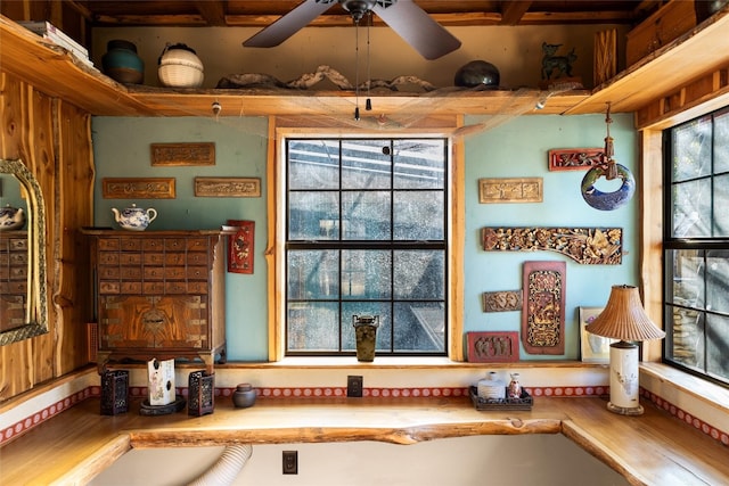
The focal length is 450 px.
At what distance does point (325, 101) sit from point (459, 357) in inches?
68.7

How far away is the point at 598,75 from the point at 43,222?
3133 mm

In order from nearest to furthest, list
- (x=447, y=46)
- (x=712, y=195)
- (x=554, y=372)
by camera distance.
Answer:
(x=447, y=46) < (x=712, y=195) < (x=554, y=372)

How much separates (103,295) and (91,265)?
275mm

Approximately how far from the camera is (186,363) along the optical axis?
9.16 ft

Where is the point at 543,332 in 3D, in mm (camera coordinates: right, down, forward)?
(1129, 566, 2801)

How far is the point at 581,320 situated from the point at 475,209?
0.96 metres

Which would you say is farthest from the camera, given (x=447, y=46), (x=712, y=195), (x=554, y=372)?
(x=554, y=372)

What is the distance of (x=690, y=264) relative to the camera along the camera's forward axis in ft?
8.25

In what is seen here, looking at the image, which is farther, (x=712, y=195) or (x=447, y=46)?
(x=712, y=195)

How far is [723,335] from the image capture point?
2.25 m

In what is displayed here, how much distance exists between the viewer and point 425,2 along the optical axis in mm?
2734

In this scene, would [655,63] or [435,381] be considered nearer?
[655,63]

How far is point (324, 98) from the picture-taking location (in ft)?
7.03

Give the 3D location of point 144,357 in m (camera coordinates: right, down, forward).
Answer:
(-1.25, 0.65, 2.53)

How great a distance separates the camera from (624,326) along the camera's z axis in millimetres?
2395

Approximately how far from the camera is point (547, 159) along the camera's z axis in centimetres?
280

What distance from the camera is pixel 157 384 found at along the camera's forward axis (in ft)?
8.26

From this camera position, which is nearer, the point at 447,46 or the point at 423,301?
the point at 447,46

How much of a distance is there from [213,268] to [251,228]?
383 mm

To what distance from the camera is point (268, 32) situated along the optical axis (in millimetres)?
1747

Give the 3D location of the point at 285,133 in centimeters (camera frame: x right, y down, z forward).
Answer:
(-50, -69, 283)

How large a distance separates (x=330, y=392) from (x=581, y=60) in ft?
8.62
